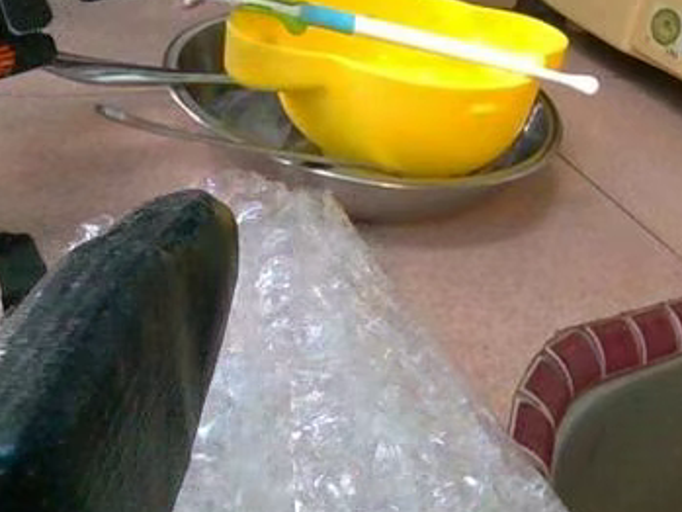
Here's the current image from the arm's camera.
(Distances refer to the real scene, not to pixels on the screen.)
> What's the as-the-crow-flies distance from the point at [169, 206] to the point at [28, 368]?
Just about 0.032 metres.
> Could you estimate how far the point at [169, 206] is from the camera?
0.093 metres, roughly.
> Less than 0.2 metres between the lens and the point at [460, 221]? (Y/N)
N
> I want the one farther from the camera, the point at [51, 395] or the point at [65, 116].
I think the point at [65, 116].
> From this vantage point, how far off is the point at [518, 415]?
0.221 metres.
